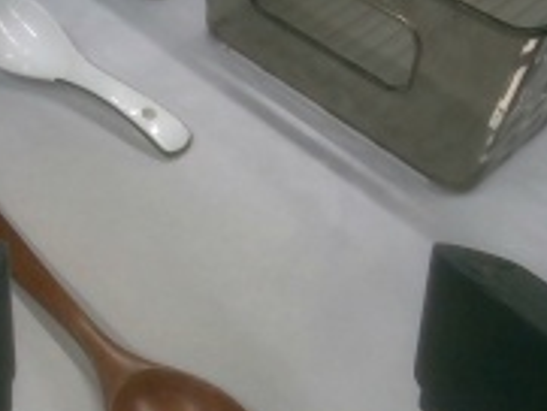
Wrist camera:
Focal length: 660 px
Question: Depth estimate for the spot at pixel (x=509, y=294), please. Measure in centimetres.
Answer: 9.0 cm

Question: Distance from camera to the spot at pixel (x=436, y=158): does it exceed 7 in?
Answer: yes

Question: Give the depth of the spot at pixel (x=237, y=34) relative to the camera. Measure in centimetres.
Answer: 31.2 cm

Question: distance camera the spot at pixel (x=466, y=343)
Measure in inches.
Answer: 3.7 in

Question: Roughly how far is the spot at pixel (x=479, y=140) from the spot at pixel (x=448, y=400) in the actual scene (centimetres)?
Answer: 16.5 cm

